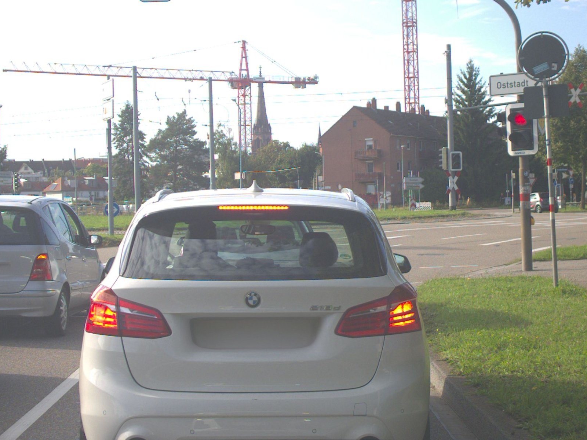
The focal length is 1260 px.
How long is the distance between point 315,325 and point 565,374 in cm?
403

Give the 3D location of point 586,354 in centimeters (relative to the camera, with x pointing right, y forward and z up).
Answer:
(240, 1034, -110)

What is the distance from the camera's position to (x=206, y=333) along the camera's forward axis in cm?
564

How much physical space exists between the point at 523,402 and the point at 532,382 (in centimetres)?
99

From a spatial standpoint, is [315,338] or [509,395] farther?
[509,395]

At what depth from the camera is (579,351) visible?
10.7 meters

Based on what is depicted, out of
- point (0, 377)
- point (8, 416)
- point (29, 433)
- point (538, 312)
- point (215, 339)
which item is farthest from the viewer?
point (538, 312)

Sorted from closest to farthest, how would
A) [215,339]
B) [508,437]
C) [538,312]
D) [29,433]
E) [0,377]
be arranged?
[215,339] → [508,437] → [29,433] → [0,377] → [538,312]

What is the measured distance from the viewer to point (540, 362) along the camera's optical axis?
9850mm

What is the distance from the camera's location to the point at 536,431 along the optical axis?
740 cm

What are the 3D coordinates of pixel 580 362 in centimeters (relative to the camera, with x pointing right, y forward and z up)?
(227, 996, -112)

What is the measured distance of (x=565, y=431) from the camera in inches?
279

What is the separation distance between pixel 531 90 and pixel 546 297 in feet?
26.2

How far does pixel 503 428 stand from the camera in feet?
25.4

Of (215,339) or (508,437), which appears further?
(508,437)

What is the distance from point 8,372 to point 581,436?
5817 millimetres

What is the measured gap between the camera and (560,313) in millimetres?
13873

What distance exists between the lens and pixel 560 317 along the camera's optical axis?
1382 cm

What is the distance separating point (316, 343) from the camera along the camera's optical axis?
229 inches

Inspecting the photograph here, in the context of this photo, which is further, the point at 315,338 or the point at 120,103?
the point at 120,103

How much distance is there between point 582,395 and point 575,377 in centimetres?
76

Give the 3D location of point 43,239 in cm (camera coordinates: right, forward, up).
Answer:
(-267, 1340, -21)

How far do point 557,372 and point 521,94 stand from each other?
15.0 meters
